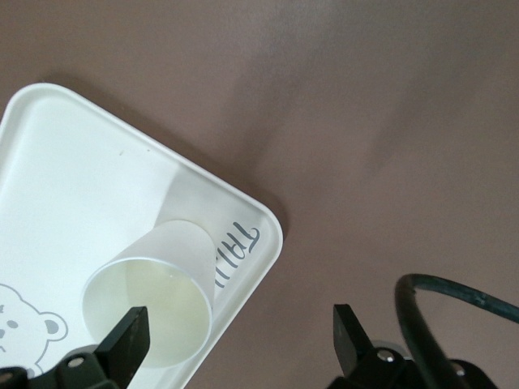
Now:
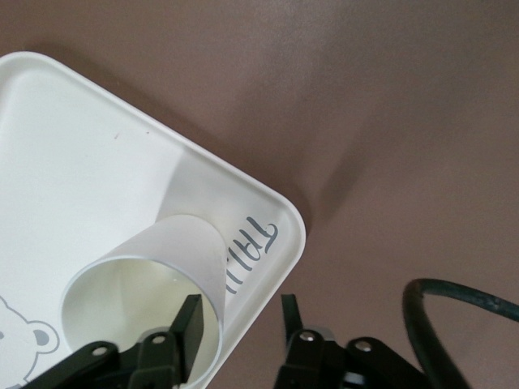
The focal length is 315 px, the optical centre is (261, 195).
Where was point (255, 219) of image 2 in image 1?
[240, 224]
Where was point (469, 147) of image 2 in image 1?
[419, 165]
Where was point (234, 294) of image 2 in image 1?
[222, 288]
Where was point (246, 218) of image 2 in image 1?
[233, 223]
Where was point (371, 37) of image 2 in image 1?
[337, 74]
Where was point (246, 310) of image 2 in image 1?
[233, 302]
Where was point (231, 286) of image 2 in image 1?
[220, 281]
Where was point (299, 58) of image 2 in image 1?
[277, 90]
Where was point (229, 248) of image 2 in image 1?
[217, 248]
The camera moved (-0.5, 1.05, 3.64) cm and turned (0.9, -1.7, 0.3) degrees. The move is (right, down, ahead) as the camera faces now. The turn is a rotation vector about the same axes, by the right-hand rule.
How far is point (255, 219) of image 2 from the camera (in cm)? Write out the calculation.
Match in image 1: (240, 224)
Lens distortion: small
Without the rotation = (240, 224) rotated by (-0.9, 1.7, -0.3) degrees = (250, 229)
Parallax in y = 229 − 219 = 10 px
Pixels from centre = 229 − 195 = 34 px
Depth = (focal length × move down − pixels from centre × move ahead) ÷ parallax = (315 × 1.05 − 34 × 3.64) ÷ 10 = (330.75 − 123.76) ÷ 10 = 206.99 ÷ 10 = 20.7 cm
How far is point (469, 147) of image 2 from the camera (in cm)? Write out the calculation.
Match in image 1: (419, 165)
Lens distortion: small
Without the rotation = (419, 165) rotated by (-0.9, 1.7, -0.3) degrees = (430, 169)
Parallax in x = 430 − 469 = -39 px
Pixels from centre = 430 − 261 = 169 px
Depth = (focal length × move right − pixels from centre × move ahead) ÷ parallax = (315 × (-0.5) − 169 × 3.64) ÷ (-39) = (-157.5 − 615.16) ÷ (-39) = -772.66 ÷ (-39) = 19.8 cm
